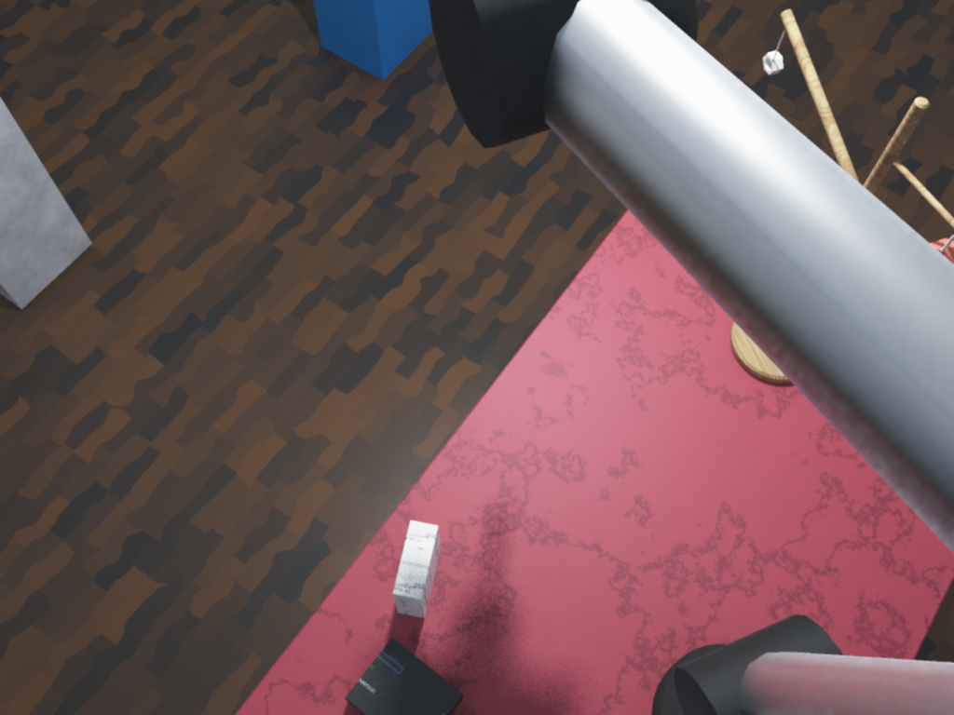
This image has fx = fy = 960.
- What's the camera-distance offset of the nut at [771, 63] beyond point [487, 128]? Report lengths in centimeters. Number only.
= 43
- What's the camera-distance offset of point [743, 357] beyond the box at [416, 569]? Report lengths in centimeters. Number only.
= 19
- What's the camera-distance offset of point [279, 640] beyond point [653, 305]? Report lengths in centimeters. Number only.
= 46
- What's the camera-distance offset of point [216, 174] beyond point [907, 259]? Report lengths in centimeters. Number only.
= 166
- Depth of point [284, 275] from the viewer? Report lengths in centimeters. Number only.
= 194
